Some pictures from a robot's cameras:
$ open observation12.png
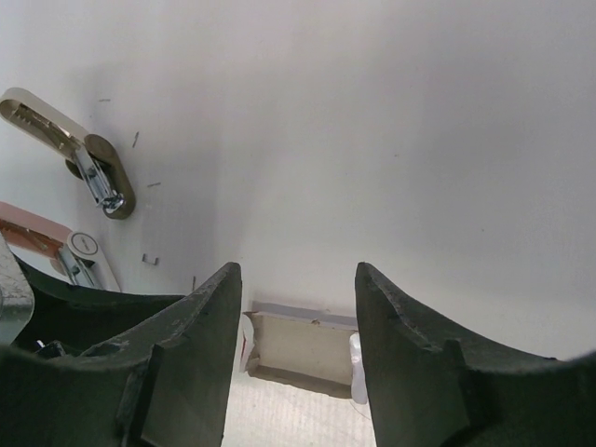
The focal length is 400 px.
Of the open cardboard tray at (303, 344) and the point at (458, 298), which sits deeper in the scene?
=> The open cardboard tray at (303, 344) is the more distant one.
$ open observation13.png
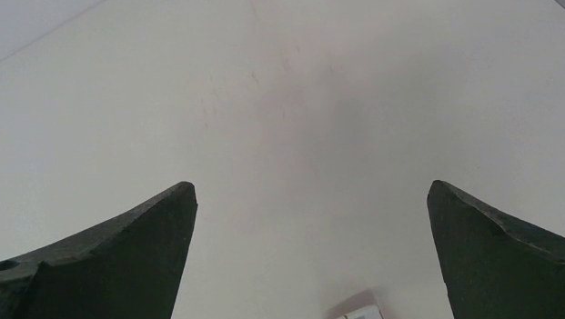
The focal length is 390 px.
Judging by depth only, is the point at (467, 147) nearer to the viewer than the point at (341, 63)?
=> yes
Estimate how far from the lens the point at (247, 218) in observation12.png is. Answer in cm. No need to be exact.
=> The point at (247, 218) in observation12.png sits about 26 cm away.
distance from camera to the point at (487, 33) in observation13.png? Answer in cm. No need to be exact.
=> 29 cm from the camera.
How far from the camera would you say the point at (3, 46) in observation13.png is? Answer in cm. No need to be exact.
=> Roughly 55 cm.
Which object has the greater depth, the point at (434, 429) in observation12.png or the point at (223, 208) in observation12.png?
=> Farther: the point at (223, 208) in observation12.png
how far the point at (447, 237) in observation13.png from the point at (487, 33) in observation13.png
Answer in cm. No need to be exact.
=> Approximately 23 cm.
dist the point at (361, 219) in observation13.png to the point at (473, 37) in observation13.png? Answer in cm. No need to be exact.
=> My estimate is 17 cm.
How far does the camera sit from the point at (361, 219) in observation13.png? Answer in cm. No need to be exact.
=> 27 cm, roughly.
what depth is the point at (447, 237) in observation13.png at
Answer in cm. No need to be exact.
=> Maybe 13 cm.
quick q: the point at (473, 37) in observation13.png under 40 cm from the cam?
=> yes
